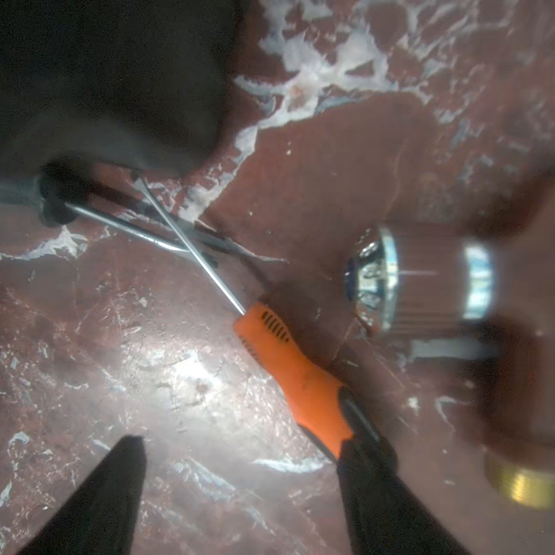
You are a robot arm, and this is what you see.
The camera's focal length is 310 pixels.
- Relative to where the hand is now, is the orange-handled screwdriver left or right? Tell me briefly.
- Right, as far as I can tell.
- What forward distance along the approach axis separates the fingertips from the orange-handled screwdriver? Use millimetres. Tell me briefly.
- 13 mm from the fingertips.
